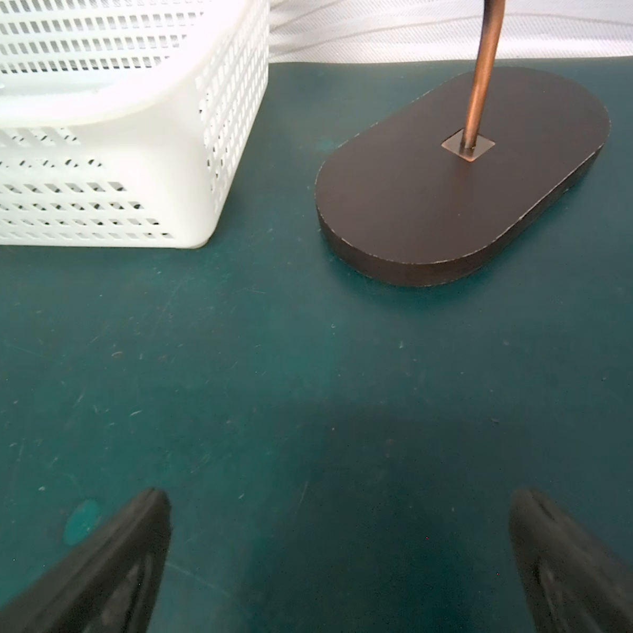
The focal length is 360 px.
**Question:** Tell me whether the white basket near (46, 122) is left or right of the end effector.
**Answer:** left

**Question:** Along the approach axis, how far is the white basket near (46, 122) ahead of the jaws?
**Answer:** 10.7 cm

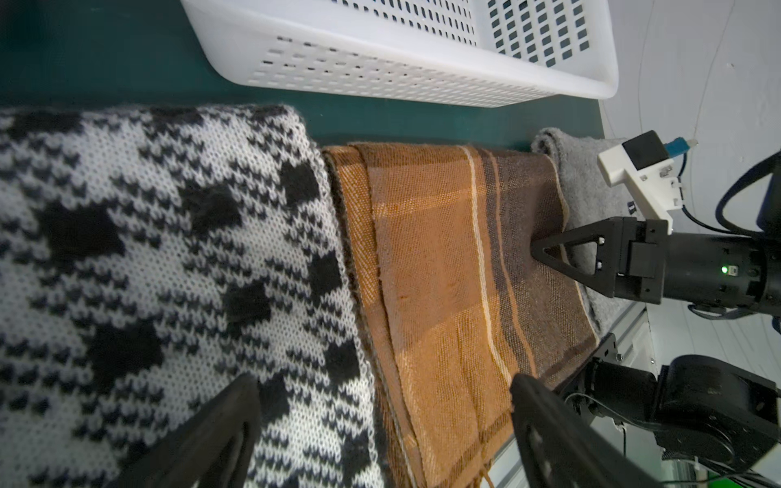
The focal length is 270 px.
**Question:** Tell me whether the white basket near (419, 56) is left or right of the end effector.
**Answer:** right

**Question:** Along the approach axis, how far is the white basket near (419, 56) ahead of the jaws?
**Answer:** 6.3 cm

